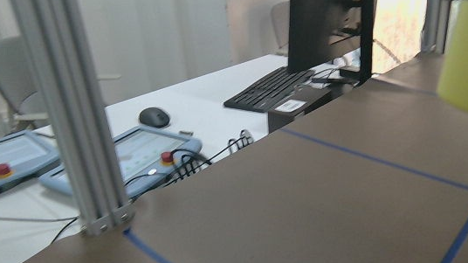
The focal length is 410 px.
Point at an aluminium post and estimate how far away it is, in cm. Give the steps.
Location: (68, 111)
Edge pixels: (38, 87), (94, 69)
Size in pixels = sqrt((94 - 38)^2 + (87 - 69)^2) = 59 px
Actual size: about 6.3 cm
Distance = focal length * actual size / size in pixels = 410 * 6.3 / 59 = 43.8 cm
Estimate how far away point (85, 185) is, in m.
0.509
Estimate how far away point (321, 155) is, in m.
0.735
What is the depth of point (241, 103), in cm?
123.7
